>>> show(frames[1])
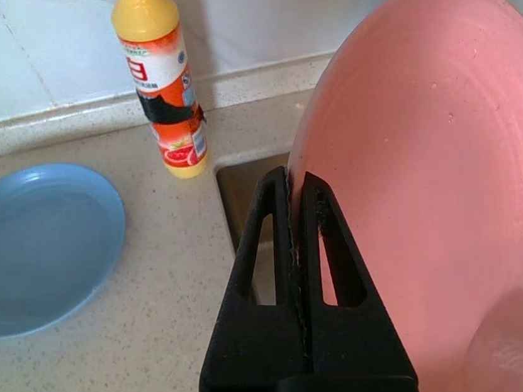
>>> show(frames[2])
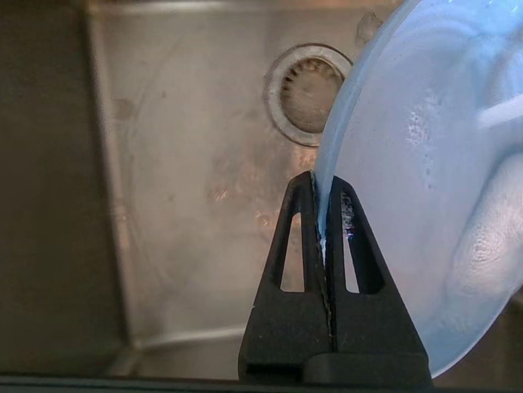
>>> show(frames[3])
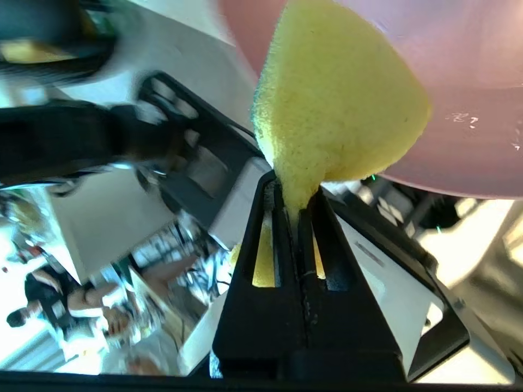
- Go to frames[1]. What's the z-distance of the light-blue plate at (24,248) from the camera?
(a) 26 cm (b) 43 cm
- (b)
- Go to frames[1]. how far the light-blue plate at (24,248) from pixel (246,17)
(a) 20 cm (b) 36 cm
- (b)
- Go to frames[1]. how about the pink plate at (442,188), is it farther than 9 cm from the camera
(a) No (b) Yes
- (b)
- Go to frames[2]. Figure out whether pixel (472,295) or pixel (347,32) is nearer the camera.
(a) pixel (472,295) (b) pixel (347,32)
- (a)
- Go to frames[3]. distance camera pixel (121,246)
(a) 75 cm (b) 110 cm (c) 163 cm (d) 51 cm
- (c)
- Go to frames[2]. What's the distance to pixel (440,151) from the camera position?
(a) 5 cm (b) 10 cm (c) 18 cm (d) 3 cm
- (c)
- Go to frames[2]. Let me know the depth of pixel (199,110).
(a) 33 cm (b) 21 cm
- (a)
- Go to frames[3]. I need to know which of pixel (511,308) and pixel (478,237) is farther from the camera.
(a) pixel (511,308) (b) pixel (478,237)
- (a)
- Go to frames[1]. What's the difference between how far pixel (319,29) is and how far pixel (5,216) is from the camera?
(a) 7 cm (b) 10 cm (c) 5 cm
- (a)
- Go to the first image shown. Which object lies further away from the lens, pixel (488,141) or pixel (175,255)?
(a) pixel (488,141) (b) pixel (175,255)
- (b)
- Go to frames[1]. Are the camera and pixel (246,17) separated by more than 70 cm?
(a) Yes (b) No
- (b)
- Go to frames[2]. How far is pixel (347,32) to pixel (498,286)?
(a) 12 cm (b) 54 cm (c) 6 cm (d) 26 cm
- (d)
